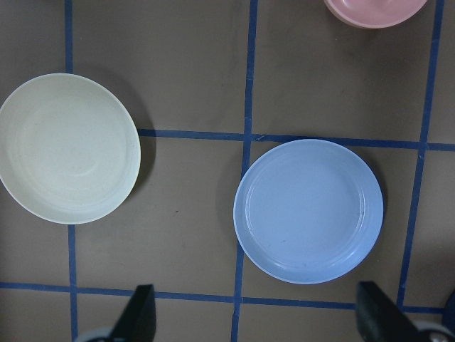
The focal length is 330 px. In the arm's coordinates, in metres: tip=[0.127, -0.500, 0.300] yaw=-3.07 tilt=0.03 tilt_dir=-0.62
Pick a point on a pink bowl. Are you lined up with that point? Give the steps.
Pink bowl: pixel (359, 13)
Where the gripper would land: (244, 195)
Gap right in the image ~ 0.149 m
Gap up in the image ~ 0.230 m
Image right, in the arm's axes = (cos(yaw), sin(yaw)) = (cos(-3.07), sin(-3.07)) = (-0.997, -0.072)
Image up, in the arm's axes = (-sin(yaw), cos(yaw)) = (0.072, -0.997)
Move = gap right * image right + gap up * image up = 0.149 * (-0.997, -0.072) + 0.230 * (0.072, -0.997) = (-0.132, -0.240) m
Target = tip + move = (0.127, -0.500) + (-0.132, -0.240) = (-0.005, -0.740) m
Distance to move = sqrt((-0.132)**2 + (-0.240)**2) = 0.274 m
Lined up (within 0.02 m)? 0.274 >= 0.02, so no
